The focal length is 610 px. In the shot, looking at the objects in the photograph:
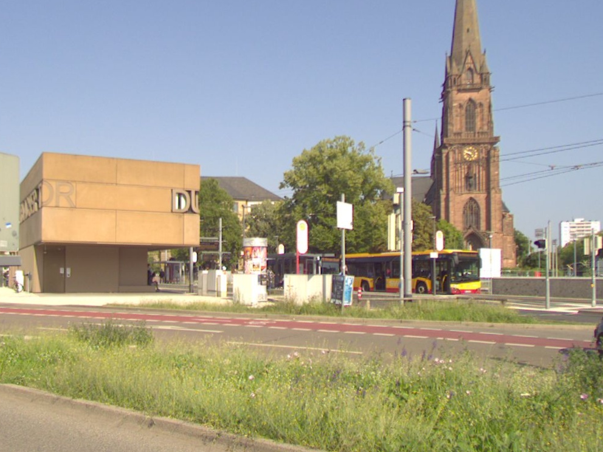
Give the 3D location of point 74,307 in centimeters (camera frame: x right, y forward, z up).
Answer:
(-995, 2539, -344)

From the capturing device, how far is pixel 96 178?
106ft

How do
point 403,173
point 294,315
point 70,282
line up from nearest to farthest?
point 294,315 → point 403,173 → point 70,282

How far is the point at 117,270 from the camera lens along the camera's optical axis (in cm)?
3596

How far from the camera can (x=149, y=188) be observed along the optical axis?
33.8 metres

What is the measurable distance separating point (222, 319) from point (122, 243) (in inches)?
629

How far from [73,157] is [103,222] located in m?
3.79

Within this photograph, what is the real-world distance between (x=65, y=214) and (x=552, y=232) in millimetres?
23601

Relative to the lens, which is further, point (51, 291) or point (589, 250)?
point (51, 291)

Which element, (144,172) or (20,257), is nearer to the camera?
(20,257)

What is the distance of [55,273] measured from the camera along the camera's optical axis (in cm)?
3417

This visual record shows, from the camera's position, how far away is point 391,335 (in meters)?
14.3

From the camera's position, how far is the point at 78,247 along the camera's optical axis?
33.3 metres

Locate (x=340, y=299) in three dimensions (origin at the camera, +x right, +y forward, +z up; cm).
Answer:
(110, 1846, -214)

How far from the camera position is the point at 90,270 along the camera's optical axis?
35.1 m

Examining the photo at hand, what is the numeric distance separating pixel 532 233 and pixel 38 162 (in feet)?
82.5

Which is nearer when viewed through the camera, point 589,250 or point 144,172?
point 589,250

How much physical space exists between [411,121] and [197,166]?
17.2 meters

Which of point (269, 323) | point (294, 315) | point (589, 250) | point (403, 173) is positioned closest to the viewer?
point (269, 323)

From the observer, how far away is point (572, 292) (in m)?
43.8

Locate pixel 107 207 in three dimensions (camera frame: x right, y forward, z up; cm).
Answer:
(-1074, 3249, 103)

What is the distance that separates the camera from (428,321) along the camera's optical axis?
57.7 ft

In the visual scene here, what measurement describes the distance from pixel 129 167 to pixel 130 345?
25627 mm
